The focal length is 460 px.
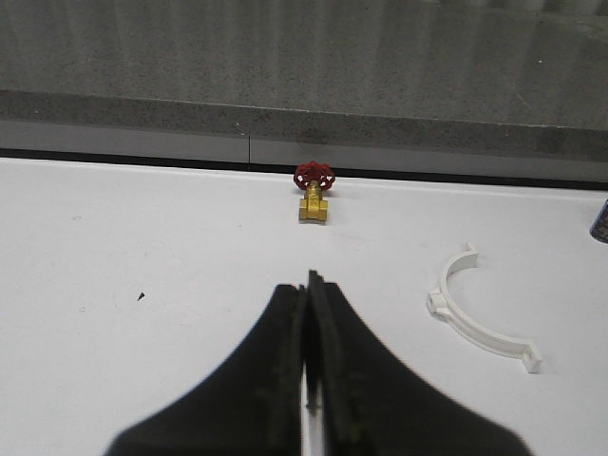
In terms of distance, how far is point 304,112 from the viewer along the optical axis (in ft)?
1.900

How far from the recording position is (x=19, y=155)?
626 mm

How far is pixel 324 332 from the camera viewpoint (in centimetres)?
9.5

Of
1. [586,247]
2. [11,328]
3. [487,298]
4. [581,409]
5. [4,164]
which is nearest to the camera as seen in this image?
[581,409]

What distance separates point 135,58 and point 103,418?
493 mm

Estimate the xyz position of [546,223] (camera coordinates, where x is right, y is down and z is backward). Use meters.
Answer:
(0.302, 0.021, -0.586)

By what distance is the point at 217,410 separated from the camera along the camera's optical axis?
0.217 feet

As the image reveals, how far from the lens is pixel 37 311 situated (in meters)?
0.426

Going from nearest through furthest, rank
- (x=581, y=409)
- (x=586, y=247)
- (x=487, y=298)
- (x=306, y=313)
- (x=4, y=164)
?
(x=306, y=313) → (x=581, y=409) → (x=487, y=298) → (x=586, y=247) → (x=4, y=164)

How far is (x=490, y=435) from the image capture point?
0.061 m

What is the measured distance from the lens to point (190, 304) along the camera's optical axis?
1.460ft

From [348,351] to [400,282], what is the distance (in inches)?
16.38

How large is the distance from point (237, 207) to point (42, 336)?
24.6cm

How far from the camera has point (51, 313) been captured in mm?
425

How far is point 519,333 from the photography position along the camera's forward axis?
44.4 cm

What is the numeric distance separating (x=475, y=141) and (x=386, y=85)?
147 mm

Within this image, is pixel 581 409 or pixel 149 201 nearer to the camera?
pixel 581 409

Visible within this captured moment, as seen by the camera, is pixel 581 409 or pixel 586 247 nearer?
pixel 581 409

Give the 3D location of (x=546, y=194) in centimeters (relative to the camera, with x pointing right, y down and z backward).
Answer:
(32.9, -1.7, -63.9)

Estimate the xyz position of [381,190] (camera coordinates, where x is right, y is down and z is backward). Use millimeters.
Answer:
(102, -22, -622)

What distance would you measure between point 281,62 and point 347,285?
378mm

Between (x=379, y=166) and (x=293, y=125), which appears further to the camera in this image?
(x=379, y=166)

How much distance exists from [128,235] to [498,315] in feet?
1.299
